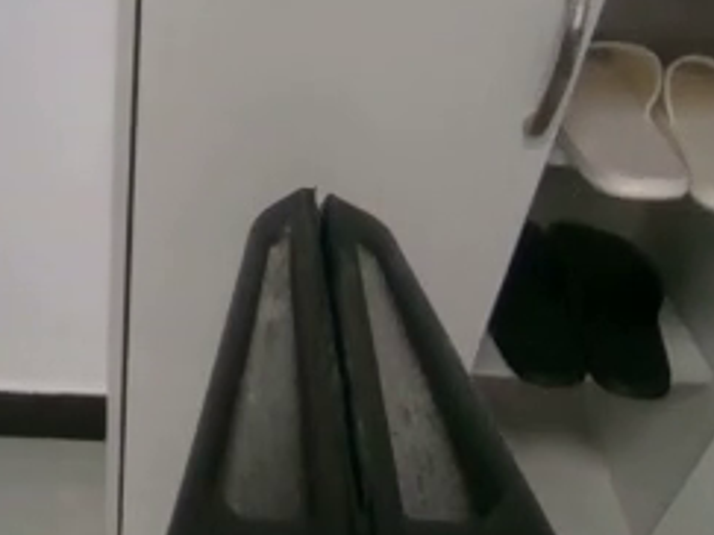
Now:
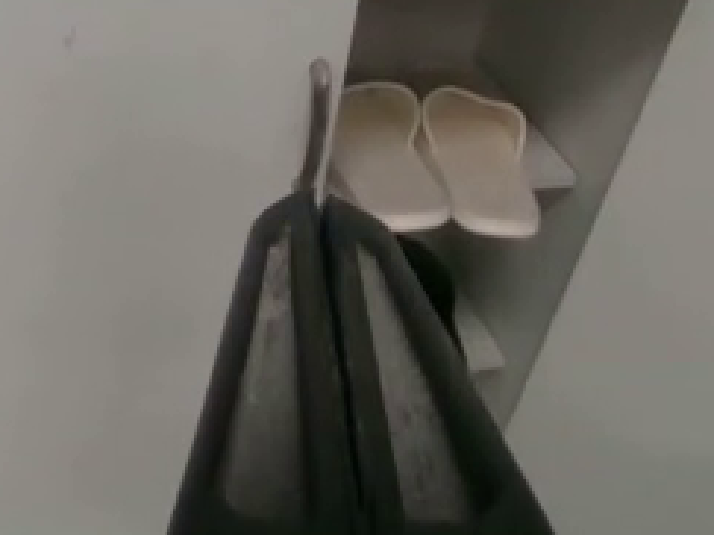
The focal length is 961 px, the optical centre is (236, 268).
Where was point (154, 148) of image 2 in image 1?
[385, 62]
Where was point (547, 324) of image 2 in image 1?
out of view
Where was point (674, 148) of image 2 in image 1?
out of view
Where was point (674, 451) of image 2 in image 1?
out of view
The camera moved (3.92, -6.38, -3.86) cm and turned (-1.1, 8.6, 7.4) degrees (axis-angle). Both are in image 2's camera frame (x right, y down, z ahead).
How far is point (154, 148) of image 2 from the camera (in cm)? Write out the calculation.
In image 1: (385, 62)
Lens distortion: small
Corrected for the turn = (385, 62) rotated by (1.1, -8.6, -7.4) degrees = (212, 37)
Parallax in y = 37 - 148 = -111 px
Pixels from centre = 37 - 268 = -231 px
Depth = (focal length * move down - pixels from centre * move ahead) / parallax = (961 * (-6.38) - (-231) * (-3.86)) / (-111) = (-6131.18 - 891.66) / (-111) = -7022.84 / (-111) = 63.3 cm
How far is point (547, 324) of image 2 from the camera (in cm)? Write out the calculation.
In image 1: out of view, so can't triangulate
Depth by eye ≈ 89.4 cm
